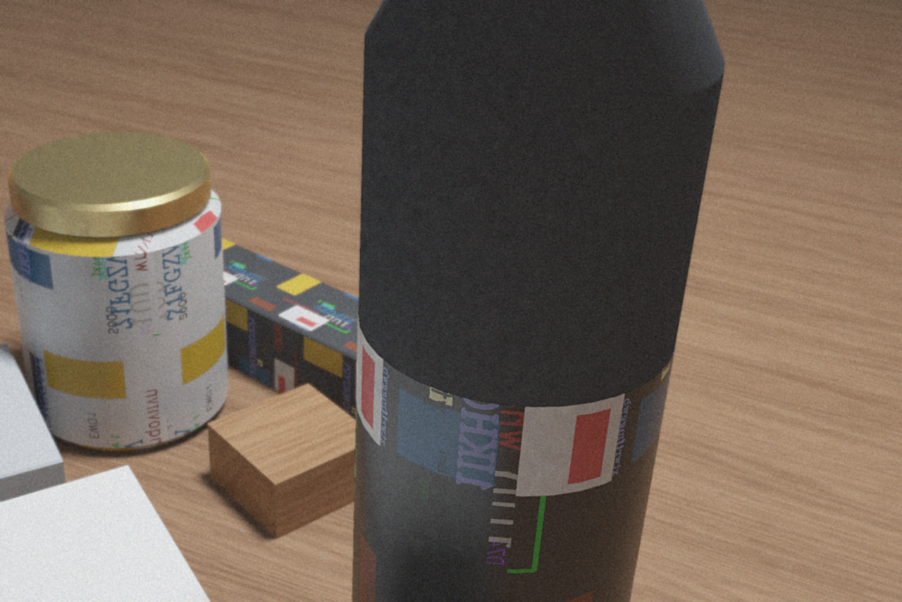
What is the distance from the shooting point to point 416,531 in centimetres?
31.2

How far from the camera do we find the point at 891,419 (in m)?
0.567

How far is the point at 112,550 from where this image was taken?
1.164 ft

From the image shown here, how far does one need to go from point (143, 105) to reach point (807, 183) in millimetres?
499

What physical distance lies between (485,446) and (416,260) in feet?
0.168

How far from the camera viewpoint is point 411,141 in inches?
10.34

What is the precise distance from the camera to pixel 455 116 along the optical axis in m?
0.252

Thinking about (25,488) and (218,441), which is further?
(218,441)

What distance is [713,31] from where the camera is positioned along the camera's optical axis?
0.274 m

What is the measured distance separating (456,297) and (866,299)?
18.48 inches

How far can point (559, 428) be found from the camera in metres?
0.287

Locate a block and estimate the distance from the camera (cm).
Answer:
(285, 459), 46.6 cm

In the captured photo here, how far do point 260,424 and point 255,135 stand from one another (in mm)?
403

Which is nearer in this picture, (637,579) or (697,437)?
(637,579)

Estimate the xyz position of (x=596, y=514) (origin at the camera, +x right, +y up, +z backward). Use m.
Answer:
(0.039, -0.057, -0.307)

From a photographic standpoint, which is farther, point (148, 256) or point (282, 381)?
point (282, 381)

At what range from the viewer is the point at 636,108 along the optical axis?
0.249m

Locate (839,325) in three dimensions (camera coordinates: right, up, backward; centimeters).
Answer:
(21.8, -1.4, -64.7)
